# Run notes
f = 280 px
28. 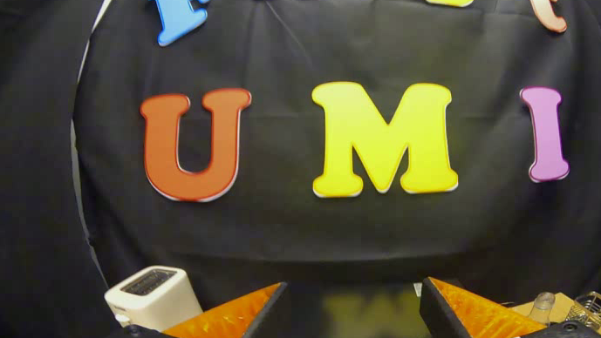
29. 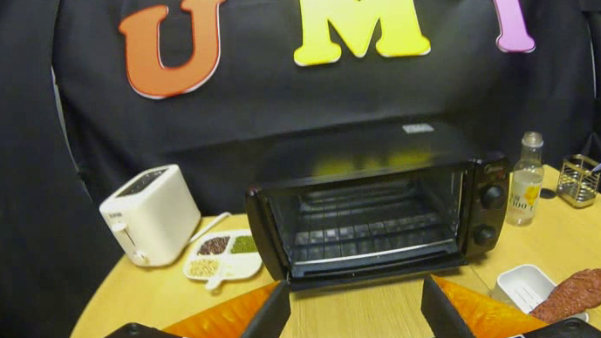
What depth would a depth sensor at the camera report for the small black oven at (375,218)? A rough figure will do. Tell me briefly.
Depth: 438 mm.
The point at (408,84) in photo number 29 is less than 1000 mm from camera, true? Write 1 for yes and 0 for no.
1
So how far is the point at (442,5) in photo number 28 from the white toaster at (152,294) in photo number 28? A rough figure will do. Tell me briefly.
Approximately 1007 mm.
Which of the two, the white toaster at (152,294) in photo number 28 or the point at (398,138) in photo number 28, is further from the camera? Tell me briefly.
The point at (398,138) in photo number 28, by depth.
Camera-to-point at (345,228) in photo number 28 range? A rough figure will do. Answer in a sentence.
I'd say 589 mm.
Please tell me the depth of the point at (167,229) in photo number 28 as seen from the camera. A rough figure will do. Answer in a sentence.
It's roughly 623 mm from the lens.
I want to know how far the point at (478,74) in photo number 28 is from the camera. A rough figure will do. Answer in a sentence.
Its depth is about 538 mm.
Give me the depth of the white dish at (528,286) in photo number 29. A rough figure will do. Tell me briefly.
245 mm.
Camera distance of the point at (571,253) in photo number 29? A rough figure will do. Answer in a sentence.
That's 258 mm.
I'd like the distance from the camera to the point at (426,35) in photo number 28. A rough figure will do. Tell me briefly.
570 mm, roughly.
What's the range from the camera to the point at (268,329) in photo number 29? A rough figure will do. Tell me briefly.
108 mm or so.
